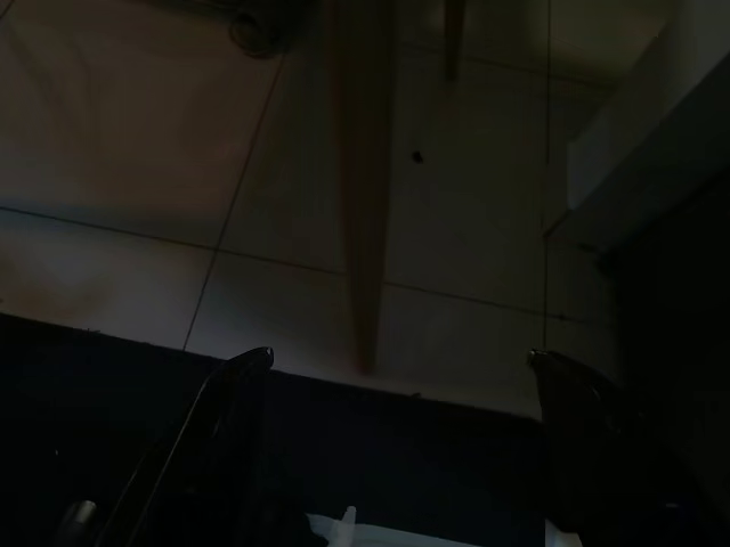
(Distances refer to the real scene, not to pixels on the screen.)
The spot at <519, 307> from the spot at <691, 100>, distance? 33.4 cm.
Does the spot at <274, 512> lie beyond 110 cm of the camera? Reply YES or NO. NO.
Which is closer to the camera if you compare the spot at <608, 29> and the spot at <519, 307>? The spot at <519, 307>.
